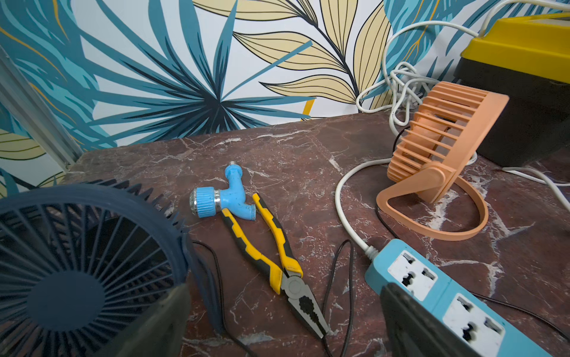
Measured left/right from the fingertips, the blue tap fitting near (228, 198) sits 74 mm to the left.
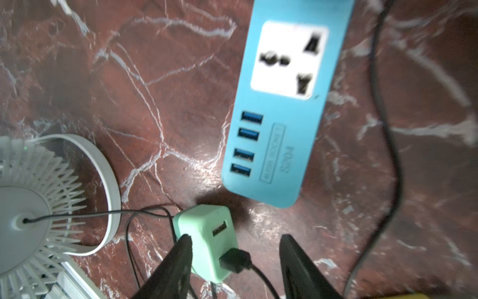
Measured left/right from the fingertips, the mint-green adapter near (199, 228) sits 23 mm to the left.
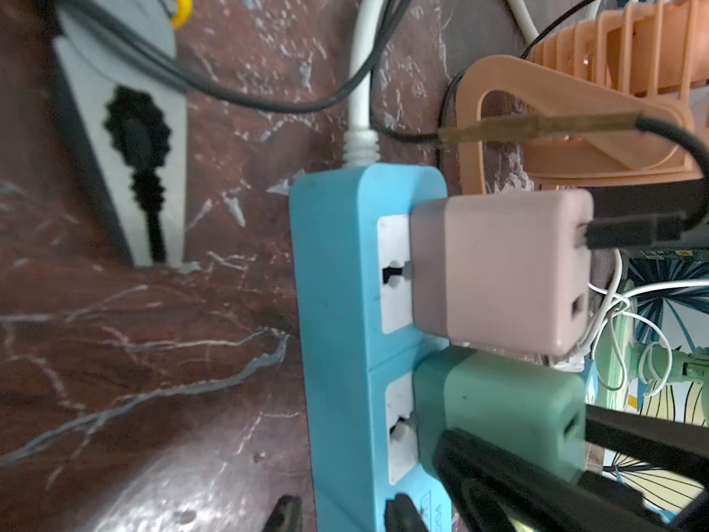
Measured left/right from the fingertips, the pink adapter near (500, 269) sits 44 mm to the right.
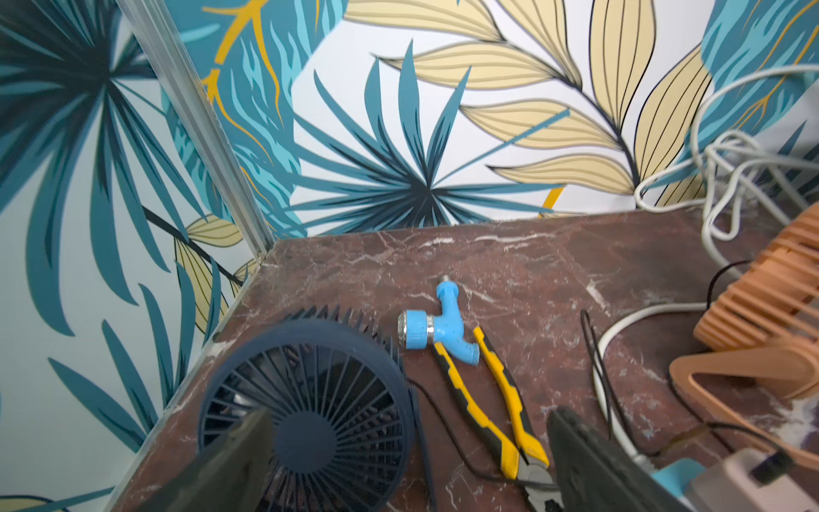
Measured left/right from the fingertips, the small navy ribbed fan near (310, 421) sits 58 mm to the left.
